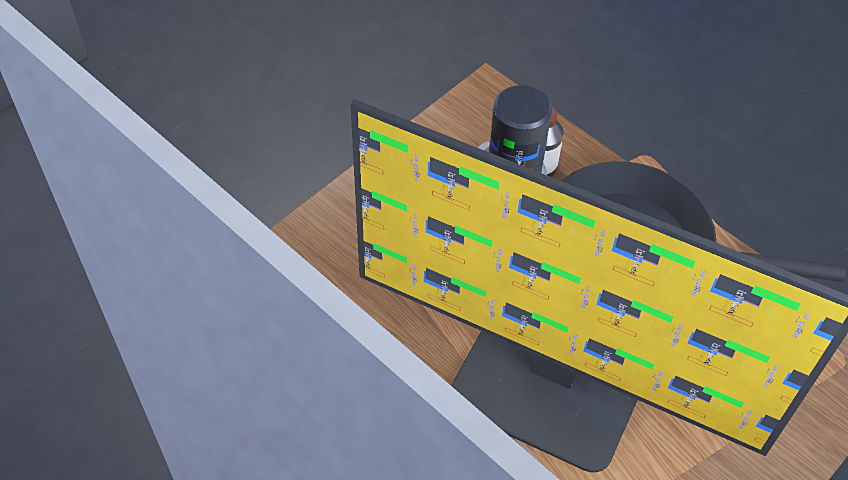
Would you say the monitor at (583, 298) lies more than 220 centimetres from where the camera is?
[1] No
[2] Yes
1

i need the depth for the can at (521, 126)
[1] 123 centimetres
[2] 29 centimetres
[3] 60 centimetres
1

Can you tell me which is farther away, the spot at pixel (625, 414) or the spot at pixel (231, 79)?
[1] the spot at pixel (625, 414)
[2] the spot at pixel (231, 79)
2

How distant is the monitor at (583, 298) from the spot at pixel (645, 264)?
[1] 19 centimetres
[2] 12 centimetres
2

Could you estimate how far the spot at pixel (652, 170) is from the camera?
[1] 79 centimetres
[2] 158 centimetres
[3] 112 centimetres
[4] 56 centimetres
2

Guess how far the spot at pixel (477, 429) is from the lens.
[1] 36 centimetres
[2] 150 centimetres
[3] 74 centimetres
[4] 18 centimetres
3

